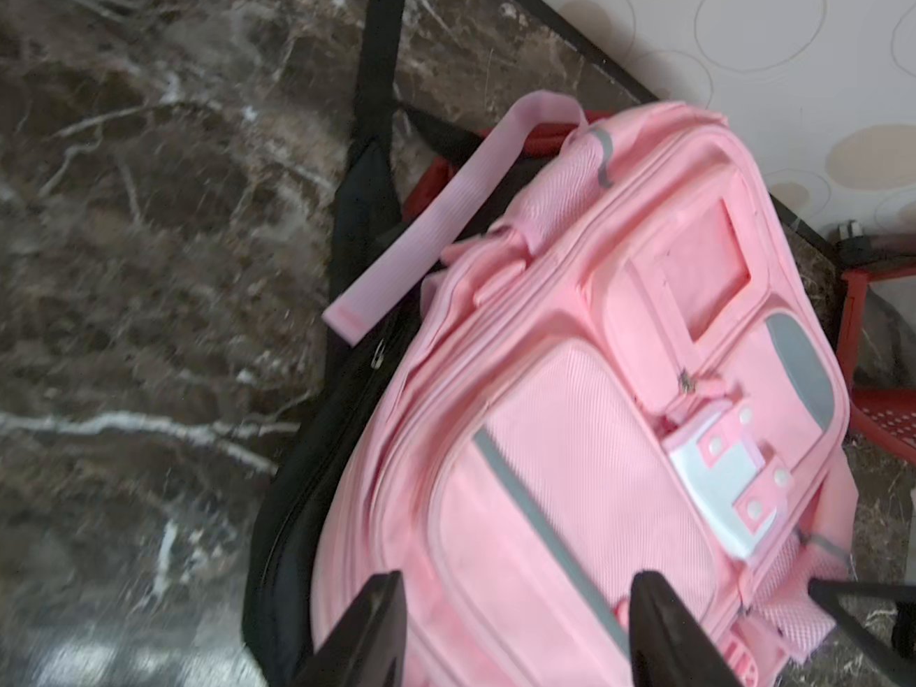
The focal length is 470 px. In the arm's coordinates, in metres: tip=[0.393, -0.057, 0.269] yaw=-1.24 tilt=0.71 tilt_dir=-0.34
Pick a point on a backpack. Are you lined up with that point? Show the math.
Backpack: pixel (606, 428)
Where the gripper would land if lowered vertically: (368, 457)
Error right in the image ~ 0.136 m
Error up in the image ~ 0.006 m
Image right, in the arm's axes = (cos(yaw), sin(yaw)) = (cos(-1.24), sin(-1.24)) = (0.325, -0.946)
Image up, in the arm's axes = (-sin(yaw), cos(yaw)) = (0.946, 0.325)
Move = error right * image right + error up * image up = 0.136 * (0.325, -0.946) + 0.006 * (0.946, 0.325) = (0.050, -0.127) m
New position = tip + move = (0.393, -0.057) + (0.050, -0.127) = (0.443, -0.184) m
Length of the move = sqrt(0.050**2 + (-0.127)**2) = 0.136 m
Lined up (within 0.02 m)? 0.136 >= 0.02, so no
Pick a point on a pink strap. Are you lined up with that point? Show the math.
Pink strap: pixel (410, 256)
Where the gripper would land if lowered vertically: (368, 457)
Error right in the image ~ 0.031 m
Error up in the image ~ 0.105 m
Image right, in the arm's axes = (cos(yaw), sin(yaw)) = (cos(-1.24), sin(-1.24)) = (0.325, -0.946)
Image up, in the arm's axes = (-sin(yaw), cos(yaw)) = (0.946, 0.325)
Move = error right * image right + error up * image up = 0.031 * (0.325, -0.946) + 0.105 * (0.946, 0.325) = (0.109, 0.005) m
New position = tip + move = (0.393, -0.057) + (0.109, 0.005) = (0.502, -0.052) m
Length of the move = sqrt(0.109**2 + 0.005**2) = 0.109 m
Lined up (within 0.02 m)? 0.109 >= 0.02, so no
